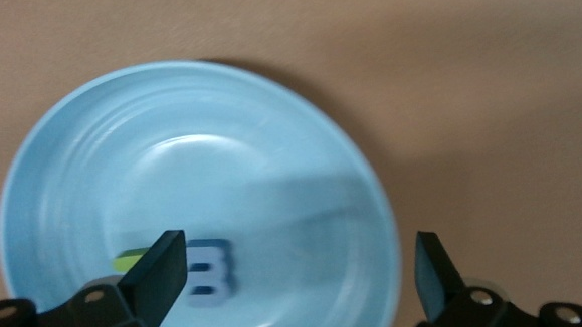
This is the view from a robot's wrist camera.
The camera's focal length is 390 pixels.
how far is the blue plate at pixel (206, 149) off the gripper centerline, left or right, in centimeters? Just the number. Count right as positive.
-5.2

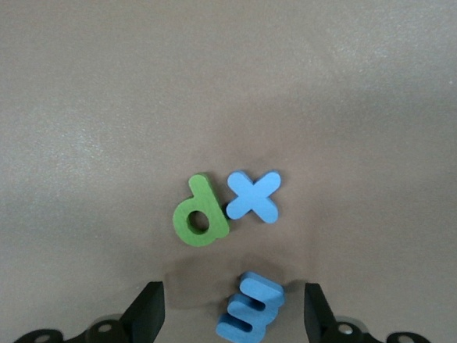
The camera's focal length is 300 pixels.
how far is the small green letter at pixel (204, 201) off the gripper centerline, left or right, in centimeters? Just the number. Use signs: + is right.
-1.2

